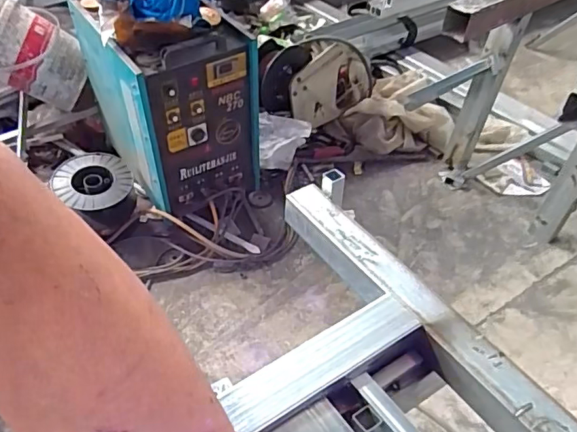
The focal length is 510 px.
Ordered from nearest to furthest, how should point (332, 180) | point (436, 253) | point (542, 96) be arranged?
1. point (332, 180)
2. point (436, 253)
3. point (542, 96)

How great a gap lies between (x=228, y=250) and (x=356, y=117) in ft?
2.73

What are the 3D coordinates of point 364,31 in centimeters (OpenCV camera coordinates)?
(35.7, -89.0, 264.2)

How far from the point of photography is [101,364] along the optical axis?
0.623 feet

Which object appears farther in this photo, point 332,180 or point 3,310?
point 332,180

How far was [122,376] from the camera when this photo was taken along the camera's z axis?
0.640ft

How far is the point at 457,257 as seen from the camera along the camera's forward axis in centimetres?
172.5

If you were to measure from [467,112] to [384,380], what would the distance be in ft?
5.39

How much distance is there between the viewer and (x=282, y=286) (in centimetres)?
163.1

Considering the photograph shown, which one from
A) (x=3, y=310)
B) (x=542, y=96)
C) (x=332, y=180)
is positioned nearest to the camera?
(x=3, y=310)

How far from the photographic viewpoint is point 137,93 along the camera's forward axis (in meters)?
1.38

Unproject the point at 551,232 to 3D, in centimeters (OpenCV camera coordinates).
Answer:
(87.2, 6.4, 179.6)

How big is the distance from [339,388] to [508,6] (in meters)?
1.41

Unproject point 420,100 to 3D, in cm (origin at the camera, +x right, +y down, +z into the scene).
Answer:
(49.1, -42.4, 203.0)

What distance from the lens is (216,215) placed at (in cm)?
178.3

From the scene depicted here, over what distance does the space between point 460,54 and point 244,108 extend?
4.895 ft

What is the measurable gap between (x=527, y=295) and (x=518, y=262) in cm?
13.4

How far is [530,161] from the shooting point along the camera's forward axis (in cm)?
209.5

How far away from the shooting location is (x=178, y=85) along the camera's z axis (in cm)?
141.6

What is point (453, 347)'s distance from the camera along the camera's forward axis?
51.6 centimetres

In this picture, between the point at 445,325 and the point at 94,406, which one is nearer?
the point at 94,406

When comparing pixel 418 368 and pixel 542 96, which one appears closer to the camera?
pixel 418 368

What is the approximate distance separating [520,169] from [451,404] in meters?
1.07
